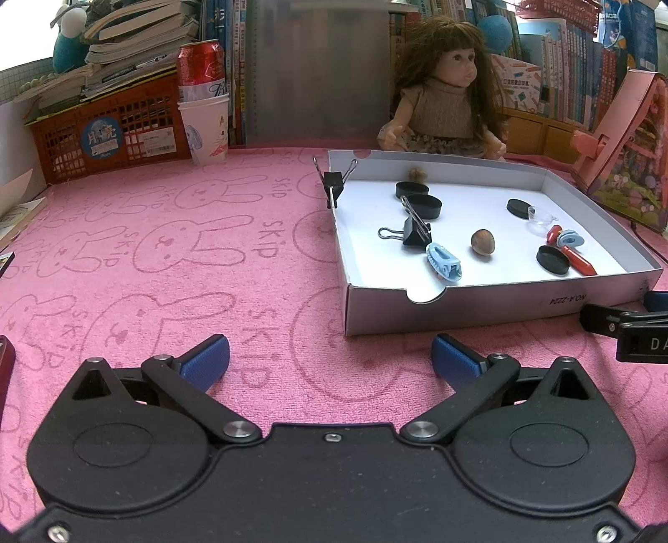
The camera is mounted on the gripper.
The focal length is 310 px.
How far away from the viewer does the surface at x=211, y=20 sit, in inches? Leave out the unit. 13.2
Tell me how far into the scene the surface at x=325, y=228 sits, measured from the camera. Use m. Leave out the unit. 0.254
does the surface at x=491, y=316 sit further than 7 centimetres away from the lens yes
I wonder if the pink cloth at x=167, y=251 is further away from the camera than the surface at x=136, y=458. yes
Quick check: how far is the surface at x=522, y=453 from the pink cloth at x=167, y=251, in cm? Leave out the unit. 25.6
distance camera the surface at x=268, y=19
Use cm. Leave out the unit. 36.2
